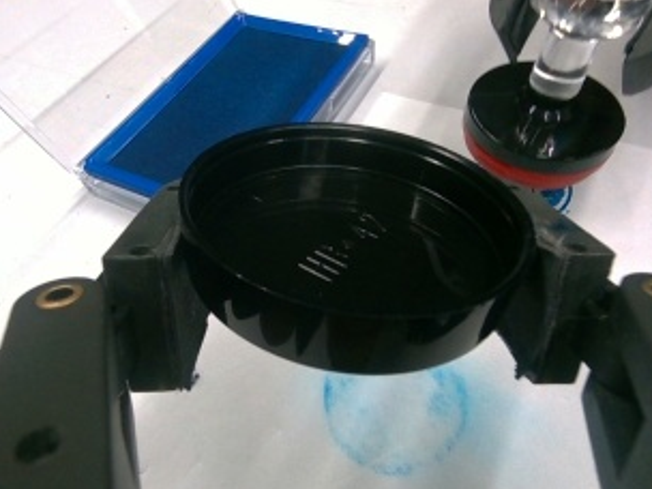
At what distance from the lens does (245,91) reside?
229 mm

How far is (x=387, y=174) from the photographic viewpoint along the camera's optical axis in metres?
0.087

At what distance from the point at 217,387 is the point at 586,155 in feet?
0.466

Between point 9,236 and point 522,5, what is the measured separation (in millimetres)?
224

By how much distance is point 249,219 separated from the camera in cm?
8.0

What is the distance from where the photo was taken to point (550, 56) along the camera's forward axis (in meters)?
0.141

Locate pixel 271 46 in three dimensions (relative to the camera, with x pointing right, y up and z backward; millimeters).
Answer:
(-30, 107, -249)

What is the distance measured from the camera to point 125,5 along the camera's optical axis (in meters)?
0.324

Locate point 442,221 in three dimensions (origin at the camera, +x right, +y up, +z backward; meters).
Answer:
(0.020, 0.004, -0.082)

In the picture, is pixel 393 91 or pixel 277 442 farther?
pixel 393 91

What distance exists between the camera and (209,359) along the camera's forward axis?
0.164 metres

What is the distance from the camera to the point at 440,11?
0.278 m

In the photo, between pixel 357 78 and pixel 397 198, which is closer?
pixel 397 198

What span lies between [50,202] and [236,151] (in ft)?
0.584

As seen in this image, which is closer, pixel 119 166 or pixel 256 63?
pixel 119 166

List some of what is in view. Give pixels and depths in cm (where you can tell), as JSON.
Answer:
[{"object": "black cap", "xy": [354, 254]}, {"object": "paper sheet", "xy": [545, 436], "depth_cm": 14.0}]

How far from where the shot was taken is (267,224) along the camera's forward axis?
8.0cm
